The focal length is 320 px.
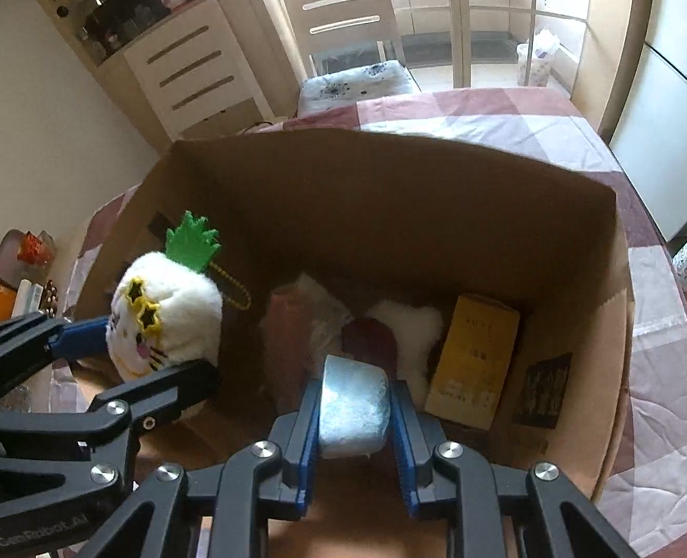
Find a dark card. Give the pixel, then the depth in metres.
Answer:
(542,384), 0.115 metres

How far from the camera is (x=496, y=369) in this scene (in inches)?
6.93

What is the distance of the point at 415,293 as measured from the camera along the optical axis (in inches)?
8.93

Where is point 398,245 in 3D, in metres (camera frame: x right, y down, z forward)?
(0.032, -0.019, 0.185)

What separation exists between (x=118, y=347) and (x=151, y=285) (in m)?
0.04

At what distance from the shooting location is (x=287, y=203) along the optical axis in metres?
0.19

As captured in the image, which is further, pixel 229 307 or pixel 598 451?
pixel 229 307

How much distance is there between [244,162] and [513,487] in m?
0.18

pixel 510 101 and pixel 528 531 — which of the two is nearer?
pixel 528 531

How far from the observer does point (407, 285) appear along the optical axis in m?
0.23

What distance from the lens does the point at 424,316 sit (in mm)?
200

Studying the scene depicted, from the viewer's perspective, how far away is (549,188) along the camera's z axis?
100 millimetres

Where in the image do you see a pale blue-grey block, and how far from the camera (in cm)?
(354, 402), 10.2 cm

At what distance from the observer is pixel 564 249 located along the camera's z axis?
0.393 feet

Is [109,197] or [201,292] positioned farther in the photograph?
[109,197]

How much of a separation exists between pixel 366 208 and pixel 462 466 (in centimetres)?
12.9

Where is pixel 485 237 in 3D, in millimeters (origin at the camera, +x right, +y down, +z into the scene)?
(69, -21, 144)

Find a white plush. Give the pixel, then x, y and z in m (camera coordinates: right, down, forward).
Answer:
(409, 329), at (0.041, 0.032, 0.196)

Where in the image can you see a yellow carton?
(476, 355)

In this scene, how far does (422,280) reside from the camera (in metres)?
0.21

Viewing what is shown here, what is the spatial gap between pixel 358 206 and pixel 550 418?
133 mm
